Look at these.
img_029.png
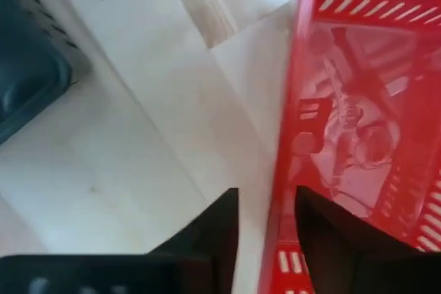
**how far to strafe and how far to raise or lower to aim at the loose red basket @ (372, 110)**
right: 0.063 m; up: 0.025 m

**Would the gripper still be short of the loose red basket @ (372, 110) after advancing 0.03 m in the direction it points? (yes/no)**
yes

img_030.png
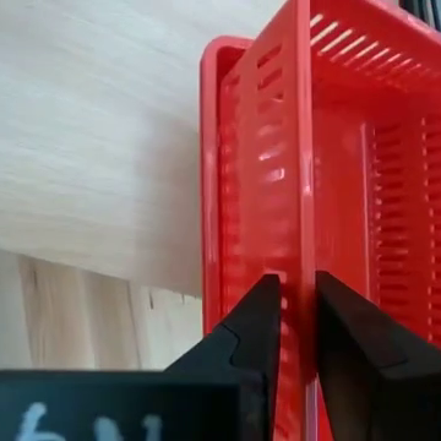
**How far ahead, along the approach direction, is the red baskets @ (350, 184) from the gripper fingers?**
0.101 m

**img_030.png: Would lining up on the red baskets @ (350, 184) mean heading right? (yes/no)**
yes

